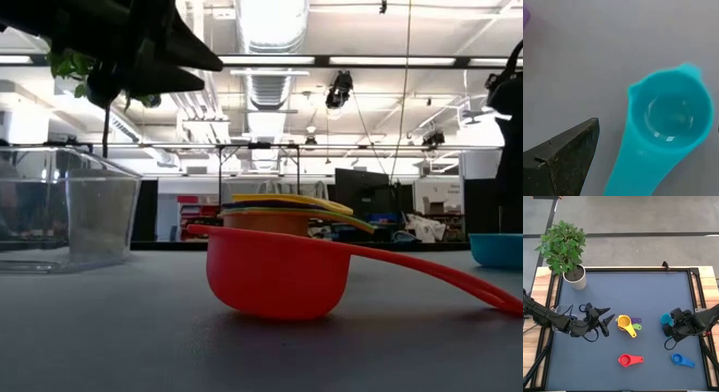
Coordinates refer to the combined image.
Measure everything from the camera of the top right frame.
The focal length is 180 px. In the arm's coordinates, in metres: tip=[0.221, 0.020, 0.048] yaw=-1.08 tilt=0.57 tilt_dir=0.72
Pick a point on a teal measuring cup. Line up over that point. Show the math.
Teal measuring cup: pixel (672, 111)
Going straight down, the gripper lands at: (667, 131)
Gap right in the picture ≈ 0.005 m
Gap up in the picture ≈ 0.018 m
Picture right, in the arm's axes = (cos(yaw), sin(yaw)) = (cos(-1.08), sin(-1.08)) = (0.471, -0.882)
Picture up, in the arm's axes = (-sin(yaw), cos(yaw)) = (0.882, 0.471)
Move = gap right × picture right + gap up × picture up = 0.005 × (0.471, -0.882) + 0.018 × (0.882, 0.471) = (0.018, 0.004) m
Target = tip + move = (0.221, 0.020) + (0.018, 0.004) = (0.239, 0.024) m
Distance to move = √(0.018² + 0.004²) = 0.018 m
Lined up already (within 0.02 m)? 0.018 < 0.02, so yes
